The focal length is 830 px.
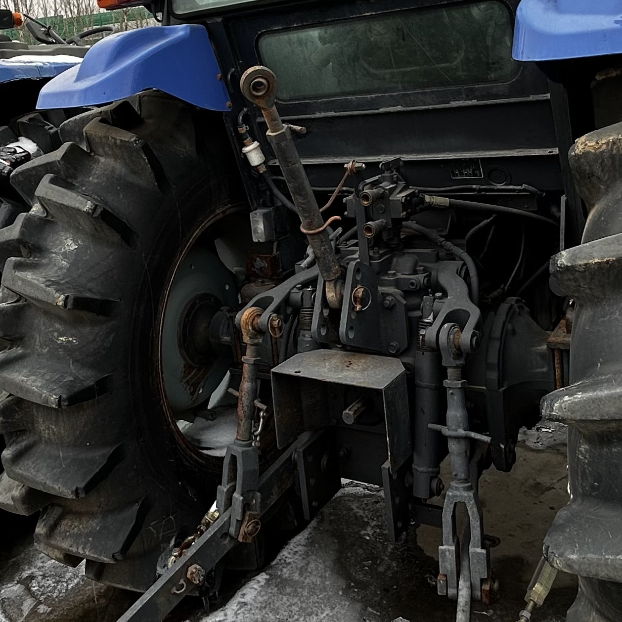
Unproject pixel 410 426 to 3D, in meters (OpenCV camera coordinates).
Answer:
(0.23, 0.26, 2.00)

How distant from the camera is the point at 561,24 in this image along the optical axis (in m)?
1.46

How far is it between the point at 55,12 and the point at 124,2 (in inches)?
812

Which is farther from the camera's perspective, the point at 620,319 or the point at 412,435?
the point at 412,435

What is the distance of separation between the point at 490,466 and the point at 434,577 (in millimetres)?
337

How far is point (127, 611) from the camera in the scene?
5.78ft

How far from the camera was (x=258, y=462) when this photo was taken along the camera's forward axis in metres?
2.05

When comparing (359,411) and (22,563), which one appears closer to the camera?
(359,411)

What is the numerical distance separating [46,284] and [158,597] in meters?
0.77

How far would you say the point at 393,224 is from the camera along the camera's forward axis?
2157mm

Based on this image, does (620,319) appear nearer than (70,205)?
Yes

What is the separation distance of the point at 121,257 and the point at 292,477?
705 mm

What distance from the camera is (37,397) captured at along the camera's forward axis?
2.01 meters

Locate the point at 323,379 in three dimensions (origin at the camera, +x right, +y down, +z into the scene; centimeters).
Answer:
(2, 15, 193)

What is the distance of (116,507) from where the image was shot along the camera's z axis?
2201mm

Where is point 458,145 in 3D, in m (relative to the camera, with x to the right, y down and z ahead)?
(0.39, -0.44, 2.19)

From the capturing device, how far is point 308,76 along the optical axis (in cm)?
234

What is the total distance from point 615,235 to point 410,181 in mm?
1047

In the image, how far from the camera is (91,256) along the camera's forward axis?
2117mm

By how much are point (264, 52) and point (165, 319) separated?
32.8 inches

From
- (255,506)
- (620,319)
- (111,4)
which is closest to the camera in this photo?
(620,319)

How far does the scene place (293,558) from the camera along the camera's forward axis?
2.65 meters

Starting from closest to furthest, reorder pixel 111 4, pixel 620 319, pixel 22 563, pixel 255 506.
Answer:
pixel 620 319
pixel 255 506
pixel 111 4
pixel 22 563
